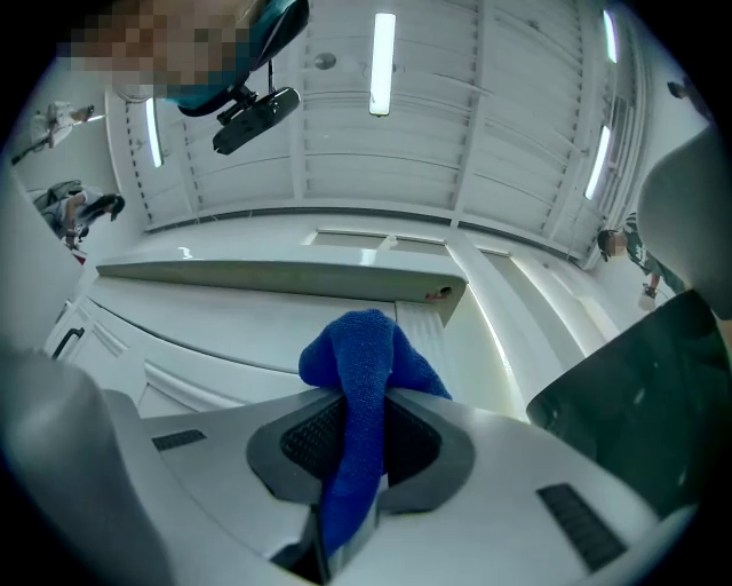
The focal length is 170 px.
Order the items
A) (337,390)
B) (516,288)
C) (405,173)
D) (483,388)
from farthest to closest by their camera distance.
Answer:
(405,173)
(516,288)
(483,388)
(337,390)

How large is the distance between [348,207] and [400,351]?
2.283 metres

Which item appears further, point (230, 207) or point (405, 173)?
point (230, 207)

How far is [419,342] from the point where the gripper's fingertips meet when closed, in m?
0.081

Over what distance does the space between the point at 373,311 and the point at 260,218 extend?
2667 mm

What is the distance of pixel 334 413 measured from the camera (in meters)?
0.079

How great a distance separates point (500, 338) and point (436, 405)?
126.2 centimetres

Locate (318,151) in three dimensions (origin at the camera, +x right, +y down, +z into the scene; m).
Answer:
(-0.552, -1.738, 1.641)

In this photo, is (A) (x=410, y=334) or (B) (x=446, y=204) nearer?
(A) (x=410, y=334)

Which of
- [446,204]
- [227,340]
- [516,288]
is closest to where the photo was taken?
[227,340]

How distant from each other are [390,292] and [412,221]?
2231 millimetres

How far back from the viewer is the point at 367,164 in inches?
68.32

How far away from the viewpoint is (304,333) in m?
0.161

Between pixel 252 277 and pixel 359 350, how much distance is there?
0.174 metres

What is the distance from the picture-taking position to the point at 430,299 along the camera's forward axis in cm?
19.8

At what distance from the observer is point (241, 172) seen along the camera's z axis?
5.697ft

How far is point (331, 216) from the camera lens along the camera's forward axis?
6.918 feet

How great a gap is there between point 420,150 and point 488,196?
1.099 metres

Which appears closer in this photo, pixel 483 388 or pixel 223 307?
pixel 223 307

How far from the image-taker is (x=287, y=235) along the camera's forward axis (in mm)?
1596

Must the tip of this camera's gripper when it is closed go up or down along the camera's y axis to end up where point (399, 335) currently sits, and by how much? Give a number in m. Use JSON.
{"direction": "up", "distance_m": 0.030}

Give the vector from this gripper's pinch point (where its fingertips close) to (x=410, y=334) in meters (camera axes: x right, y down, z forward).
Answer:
(0.051, -0.017, 0.061)

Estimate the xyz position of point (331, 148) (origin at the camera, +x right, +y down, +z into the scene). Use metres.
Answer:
(-0.397, -1.750, 1.614)

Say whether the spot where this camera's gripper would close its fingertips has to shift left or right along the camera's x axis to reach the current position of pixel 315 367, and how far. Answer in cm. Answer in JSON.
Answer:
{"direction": "left", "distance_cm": 2.7}

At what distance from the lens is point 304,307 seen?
0.613 feet

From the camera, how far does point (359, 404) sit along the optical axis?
0.085m

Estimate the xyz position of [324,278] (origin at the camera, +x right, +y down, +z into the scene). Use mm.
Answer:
(-45, -22, 187)
